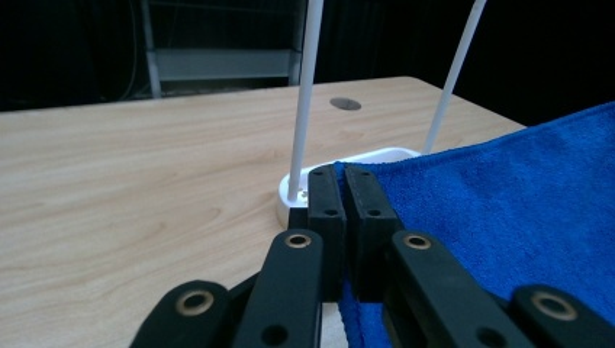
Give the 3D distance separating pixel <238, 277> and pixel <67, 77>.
151.0 centimetres
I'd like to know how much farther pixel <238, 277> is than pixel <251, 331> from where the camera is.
15.8 centimetres
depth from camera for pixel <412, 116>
48.1 centimetres
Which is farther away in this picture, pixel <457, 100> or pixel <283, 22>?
pixel <283, 22>
